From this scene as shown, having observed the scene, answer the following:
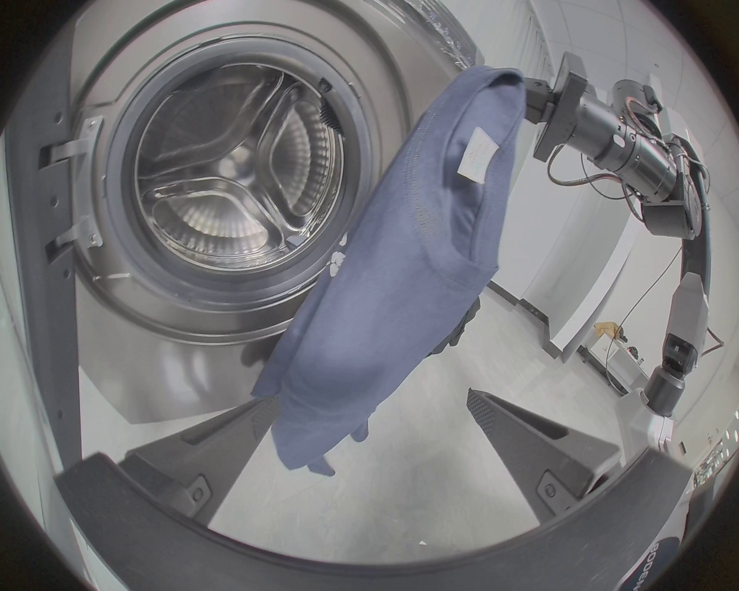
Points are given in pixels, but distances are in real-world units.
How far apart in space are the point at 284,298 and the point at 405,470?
1.592 ft

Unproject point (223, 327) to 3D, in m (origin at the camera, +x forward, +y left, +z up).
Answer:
(0.253, 0.214, -0.048)

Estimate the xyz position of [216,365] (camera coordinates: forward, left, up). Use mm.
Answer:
(275, 256, -119)

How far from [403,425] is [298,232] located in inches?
24.81

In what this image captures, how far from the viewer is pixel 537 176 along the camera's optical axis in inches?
58.92

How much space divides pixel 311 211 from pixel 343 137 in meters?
0.326

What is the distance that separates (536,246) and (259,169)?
96.46 inches

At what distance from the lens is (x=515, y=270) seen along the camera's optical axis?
191.1 cm

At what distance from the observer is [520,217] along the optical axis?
5.706ft

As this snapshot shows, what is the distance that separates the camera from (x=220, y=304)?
233 millimetres

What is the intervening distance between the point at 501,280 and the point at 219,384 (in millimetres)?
2511

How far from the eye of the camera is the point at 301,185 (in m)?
0.473

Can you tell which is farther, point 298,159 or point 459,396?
point 459,396

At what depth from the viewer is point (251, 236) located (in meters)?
0.465

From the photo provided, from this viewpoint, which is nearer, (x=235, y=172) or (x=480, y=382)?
(x=235, y=172)

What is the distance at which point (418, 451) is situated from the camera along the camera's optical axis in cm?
44.0

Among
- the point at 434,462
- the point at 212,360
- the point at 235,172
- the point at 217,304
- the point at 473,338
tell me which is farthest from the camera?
the point at 473,338

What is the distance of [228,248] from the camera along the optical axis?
0.429m

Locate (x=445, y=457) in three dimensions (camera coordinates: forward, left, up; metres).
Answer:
(0.439, -0.213, -0.452)

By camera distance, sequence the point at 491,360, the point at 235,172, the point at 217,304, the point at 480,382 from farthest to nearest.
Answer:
the point at 491,360, the point at 480,382, the point at 235,172, the point at 217,304

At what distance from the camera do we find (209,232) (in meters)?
0.380

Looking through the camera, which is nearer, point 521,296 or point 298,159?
point 298,159

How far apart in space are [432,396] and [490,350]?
2.021 ft
